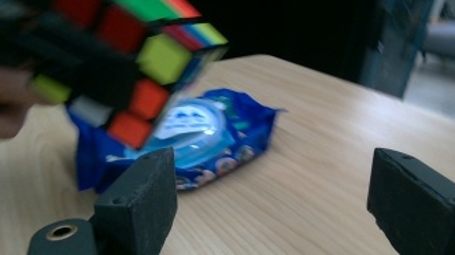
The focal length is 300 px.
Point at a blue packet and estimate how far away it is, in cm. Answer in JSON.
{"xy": [215, 126], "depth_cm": 30.5}
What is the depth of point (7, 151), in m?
0.298
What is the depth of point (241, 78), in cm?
52.9
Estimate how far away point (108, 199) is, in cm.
6.9
